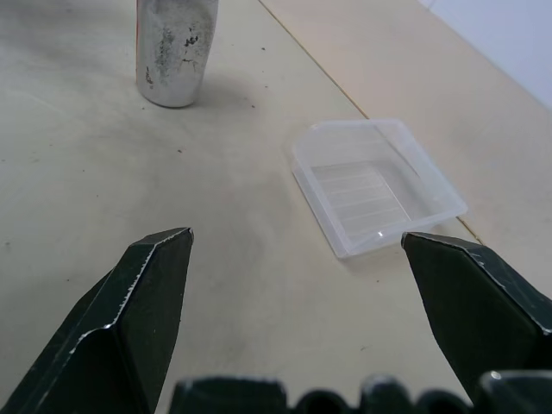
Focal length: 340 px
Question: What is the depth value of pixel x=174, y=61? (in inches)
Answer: I'd say 9.6in.

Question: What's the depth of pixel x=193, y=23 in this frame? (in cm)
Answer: Its depth is about 22.3cm.

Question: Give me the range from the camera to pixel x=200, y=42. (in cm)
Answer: It's roughly 23.7cm from the lens.

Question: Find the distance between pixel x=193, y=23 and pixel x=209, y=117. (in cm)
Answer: I get 7.1cm.

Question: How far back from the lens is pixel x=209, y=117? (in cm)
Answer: It's 27.5cm away.

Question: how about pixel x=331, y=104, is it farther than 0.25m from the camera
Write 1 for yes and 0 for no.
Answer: 1

